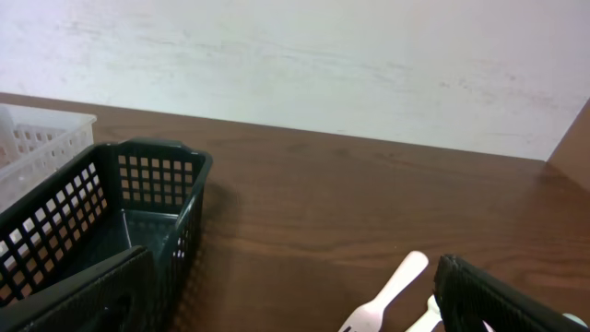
<question>If this photo were rotated 360 degrees, which side would the black container at (117,203) be on, right or left?</question>
<answer>Left</answer>
<question>Which side of the photo is the black container at (117,203) on, left or right?</question>
<answer>Left</answer>
